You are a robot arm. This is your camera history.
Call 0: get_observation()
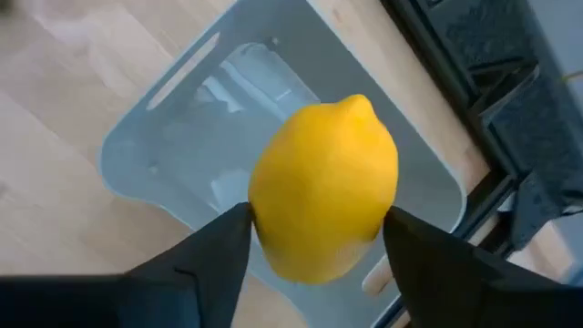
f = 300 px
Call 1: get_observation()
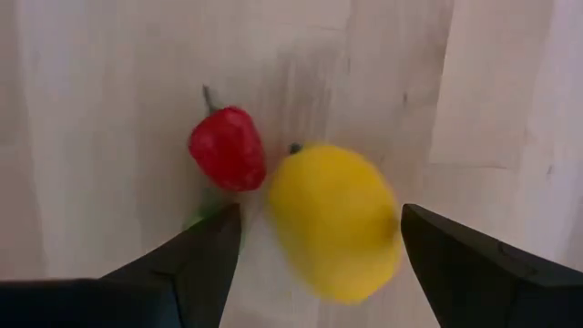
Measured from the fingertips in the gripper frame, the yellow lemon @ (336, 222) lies 0.5cm to the right, 0.0cm down and 0.4cm back.
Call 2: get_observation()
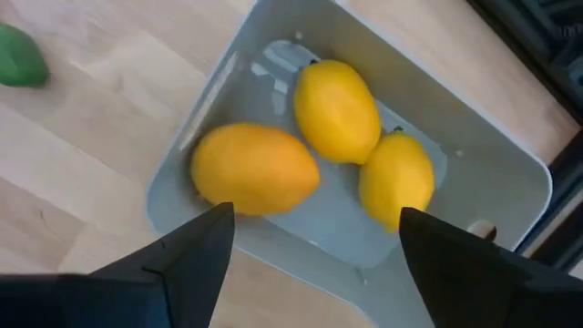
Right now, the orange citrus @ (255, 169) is 7.3cm from the gripper tips.
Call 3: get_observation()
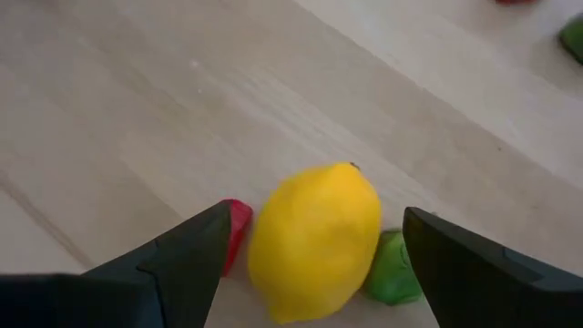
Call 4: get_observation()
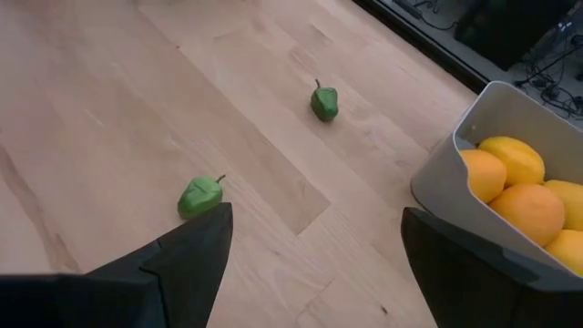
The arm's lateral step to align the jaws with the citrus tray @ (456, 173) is 12.8cm to the right.
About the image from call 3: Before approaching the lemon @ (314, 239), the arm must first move 0.2cm to the left and 0.9cm down.
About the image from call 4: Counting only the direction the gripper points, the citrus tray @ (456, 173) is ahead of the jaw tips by 13.7cm.
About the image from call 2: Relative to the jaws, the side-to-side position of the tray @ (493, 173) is 12.6cm to the right.
